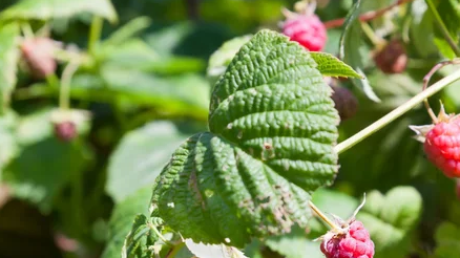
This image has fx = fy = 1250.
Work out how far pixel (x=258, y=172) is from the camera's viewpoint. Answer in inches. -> 13 in.
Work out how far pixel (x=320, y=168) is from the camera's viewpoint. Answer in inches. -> 13 in.
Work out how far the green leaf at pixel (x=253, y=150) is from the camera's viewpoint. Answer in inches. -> 13 in.
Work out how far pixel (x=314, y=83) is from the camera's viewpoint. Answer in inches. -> 13 in.
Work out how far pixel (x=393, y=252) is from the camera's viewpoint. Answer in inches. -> 18 in.
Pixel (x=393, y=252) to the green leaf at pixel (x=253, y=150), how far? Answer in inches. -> 6 in.
